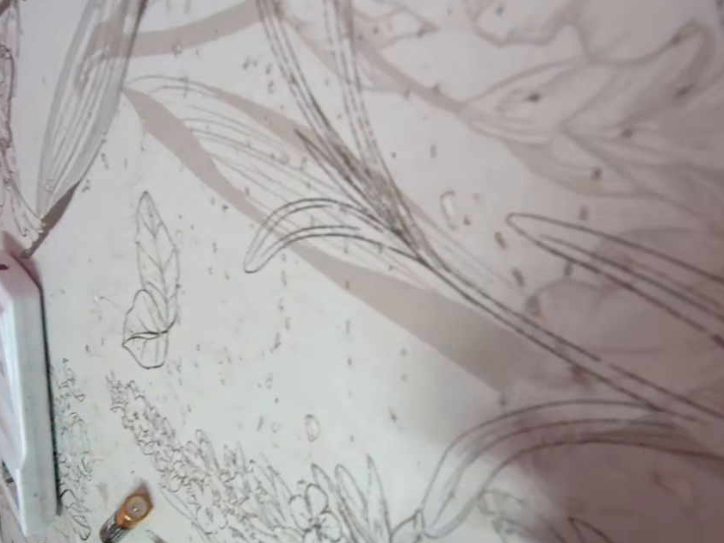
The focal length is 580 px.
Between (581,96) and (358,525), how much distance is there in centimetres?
10.3

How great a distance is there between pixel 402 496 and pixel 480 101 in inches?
3.11

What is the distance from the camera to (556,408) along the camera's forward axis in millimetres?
95

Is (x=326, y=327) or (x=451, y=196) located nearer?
(x=451, y=196)

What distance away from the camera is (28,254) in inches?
11.66

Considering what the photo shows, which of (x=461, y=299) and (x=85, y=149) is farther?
(x=85, y=149)

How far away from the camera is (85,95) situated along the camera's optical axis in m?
0.213

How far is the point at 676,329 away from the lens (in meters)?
0.079

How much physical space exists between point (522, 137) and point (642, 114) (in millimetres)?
19

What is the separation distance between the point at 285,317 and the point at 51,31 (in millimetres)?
157

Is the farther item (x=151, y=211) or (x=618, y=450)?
(x=151, y=211)

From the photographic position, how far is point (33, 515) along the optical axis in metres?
0.323

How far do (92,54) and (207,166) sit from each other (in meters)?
0.076

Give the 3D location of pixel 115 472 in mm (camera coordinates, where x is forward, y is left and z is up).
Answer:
(260, 107, -83)

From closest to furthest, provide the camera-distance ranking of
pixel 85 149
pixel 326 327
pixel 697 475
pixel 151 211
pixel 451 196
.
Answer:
pixel 697 475, pixel 451 196, pixel 326 327, pixel 151 211, pixel 85 149

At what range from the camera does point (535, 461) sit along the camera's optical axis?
99mm

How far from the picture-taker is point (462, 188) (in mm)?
102

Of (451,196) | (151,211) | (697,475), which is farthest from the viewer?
(151,211)

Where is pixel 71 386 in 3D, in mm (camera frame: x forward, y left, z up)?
(282, 135, -51)

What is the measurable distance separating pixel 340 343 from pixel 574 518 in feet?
0.197

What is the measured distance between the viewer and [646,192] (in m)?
0.079

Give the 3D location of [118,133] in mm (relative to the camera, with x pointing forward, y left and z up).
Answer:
(199, 80, 42)

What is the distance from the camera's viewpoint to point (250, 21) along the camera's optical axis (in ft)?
0.450
